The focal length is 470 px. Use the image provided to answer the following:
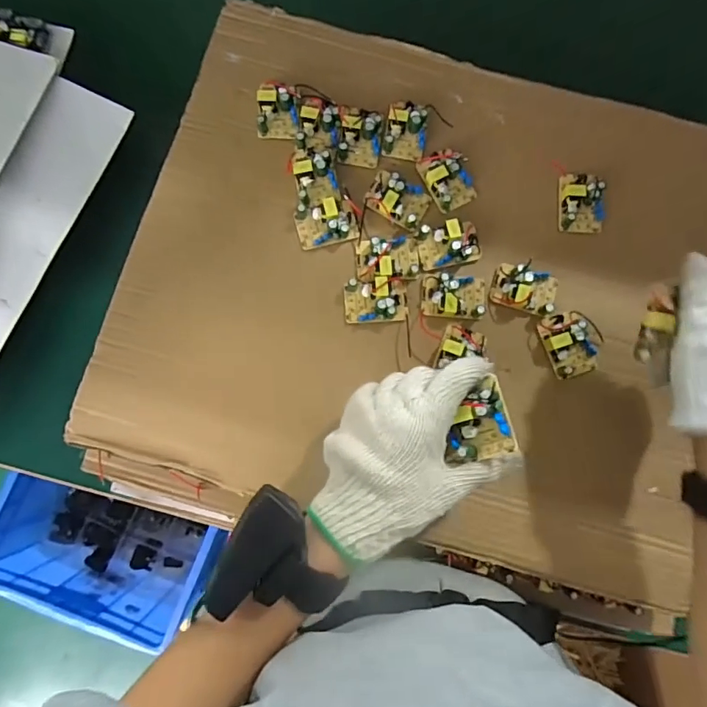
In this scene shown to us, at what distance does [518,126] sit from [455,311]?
179 millimetres

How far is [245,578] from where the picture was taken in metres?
0.26

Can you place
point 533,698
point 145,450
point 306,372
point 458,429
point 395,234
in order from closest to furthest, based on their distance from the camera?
point 533,698 < point 458,429 < point 145,450 < point 395,234 < point 306,372

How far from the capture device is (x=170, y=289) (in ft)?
1.32

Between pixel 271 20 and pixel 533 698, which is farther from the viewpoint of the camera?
pixel 271 20

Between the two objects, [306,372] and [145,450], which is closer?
[145,450]

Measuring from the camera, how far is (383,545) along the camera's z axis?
0.29m

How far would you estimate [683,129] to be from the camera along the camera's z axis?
1.381 feet

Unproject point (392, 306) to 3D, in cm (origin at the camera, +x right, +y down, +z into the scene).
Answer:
(3.1, -3.8, 38.1)

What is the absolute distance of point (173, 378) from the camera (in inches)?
15.51

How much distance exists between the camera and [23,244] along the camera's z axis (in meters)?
0.44

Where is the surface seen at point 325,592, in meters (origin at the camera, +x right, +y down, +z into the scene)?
(-0.017, 0.146, 0.289)

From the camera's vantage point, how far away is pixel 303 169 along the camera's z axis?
1.295ft

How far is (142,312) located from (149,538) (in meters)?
0.88

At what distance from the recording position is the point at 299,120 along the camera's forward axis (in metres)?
0.40

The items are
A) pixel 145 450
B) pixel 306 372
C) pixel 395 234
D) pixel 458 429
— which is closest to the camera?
pixel 458 429

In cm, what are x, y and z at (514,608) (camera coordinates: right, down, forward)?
(11.7, 18.6, 34.5)

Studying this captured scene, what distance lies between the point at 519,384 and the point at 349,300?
156 millimetres

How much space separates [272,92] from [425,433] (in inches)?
12.20

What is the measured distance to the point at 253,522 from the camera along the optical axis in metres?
0.27

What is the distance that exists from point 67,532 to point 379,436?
1039 mm

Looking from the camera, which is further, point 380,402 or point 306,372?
point 306,372

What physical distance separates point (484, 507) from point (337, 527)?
0.480ft
